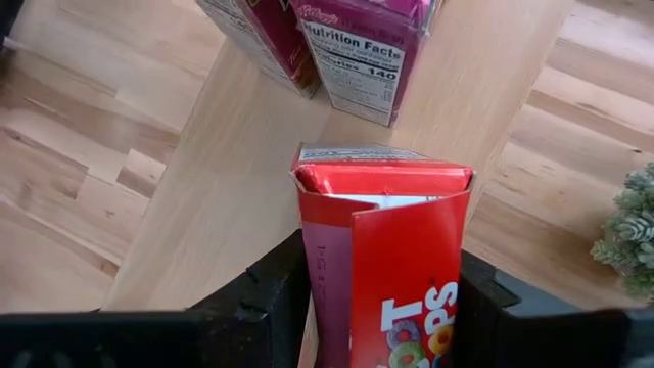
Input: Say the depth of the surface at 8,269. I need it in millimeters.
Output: About 403 mm from the camera.
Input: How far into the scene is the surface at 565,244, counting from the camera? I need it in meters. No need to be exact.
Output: Looks like 0.33 m.
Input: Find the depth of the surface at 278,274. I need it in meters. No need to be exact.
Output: 0.07 m, roughly.
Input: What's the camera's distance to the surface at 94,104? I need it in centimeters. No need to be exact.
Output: The depth is 40 cm.
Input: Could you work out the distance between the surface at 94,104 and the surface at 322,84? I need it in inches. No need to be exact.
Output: Around 13 in, point to point.
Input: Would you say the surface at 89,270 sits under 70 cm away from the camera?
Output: Yes.
